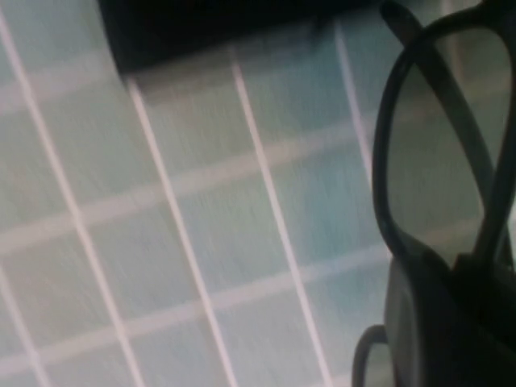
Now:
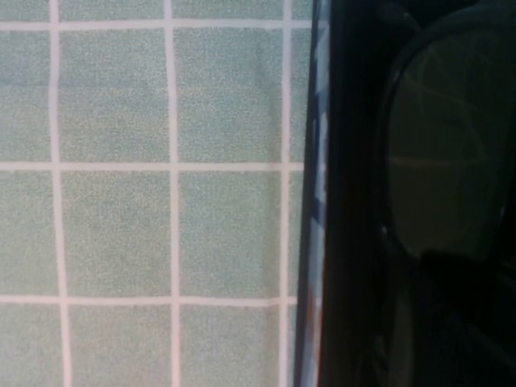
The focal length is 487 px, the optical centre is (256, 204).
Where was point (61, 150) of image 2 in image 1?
out of view
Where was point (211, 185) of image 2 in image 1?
out of view
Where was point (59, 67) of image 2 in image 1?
out of view
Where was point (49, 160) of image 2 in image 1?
out of view
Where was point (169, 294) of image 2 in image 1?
out of view
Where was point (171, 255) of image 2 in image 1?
out of view
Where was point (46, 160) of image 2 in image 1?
out of view
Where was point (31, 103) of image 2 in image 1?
out of view
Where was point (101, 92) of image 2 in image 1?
out of view
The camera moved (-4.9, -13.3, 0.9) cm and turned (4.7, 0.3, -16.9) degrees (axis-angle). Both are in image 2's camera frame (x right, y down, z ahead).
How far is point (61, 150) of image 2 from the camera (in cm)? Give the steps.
In image 1: out of view, so can't triangulate
Depth by eye ≈ 19.4 cm
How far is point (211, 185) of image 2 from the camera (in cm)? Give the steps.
In image 1: out of view, so can't triangulate
Depth by eye ≈ 19.5 cm
